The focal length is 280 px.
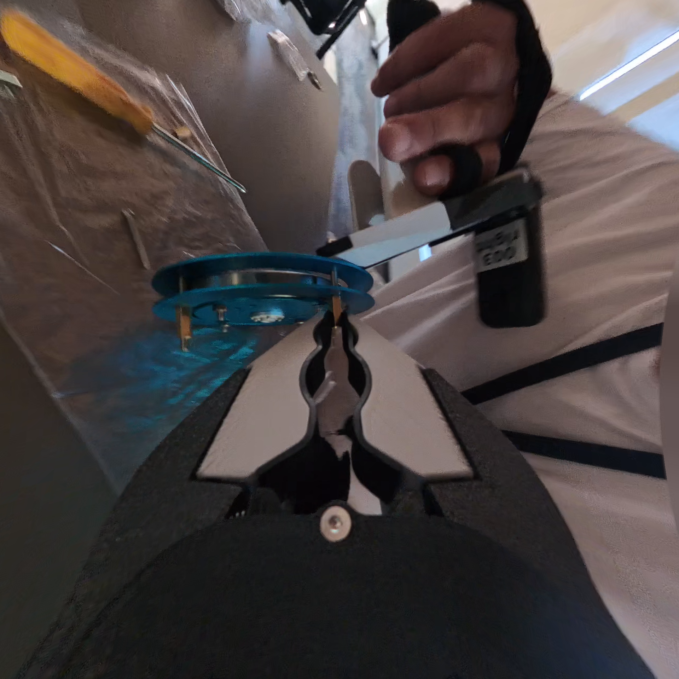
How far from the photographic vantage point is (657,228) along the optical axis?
0.718 feet

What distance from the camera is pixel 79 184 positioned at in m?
0.17

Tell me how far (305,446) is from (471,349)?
9.37 inches

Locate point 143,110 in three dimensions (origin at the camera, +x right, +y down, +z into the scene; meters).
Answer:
(-0.134, -0.156, 0.195)

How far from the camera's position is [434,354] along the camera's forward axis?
0.946 ft

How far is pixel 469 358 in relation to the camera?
26.6 cm

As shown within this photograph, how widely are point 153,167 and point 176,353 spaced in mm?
136

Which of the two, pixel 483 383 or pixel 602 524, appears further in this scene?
pixel 483 383

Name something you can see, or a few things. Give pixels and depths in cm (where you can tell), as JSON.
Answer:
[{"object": "orange-handled screwdriver", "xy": [73, 69], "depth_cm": 16.8}, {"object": "crinkled clear plastic bag", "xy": [92, 220]}]

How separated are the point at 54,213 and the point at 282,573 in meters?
0.21

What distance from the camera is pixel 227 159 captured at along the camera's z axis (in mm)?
260

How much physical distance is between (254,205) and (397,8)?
169 mm

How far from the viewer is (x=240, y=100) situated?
29.9 centimetres

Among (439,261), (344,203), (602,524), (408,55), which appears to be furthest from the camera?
(344,203)

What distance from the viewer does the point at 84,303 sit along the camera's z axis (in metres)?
0.15

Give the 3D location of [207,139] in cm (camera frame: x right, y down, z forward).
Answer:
(-11.5, -17.4, 24.8)

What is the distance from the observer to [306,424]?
75 mm

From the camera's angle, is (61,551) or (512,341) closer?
(61,551)
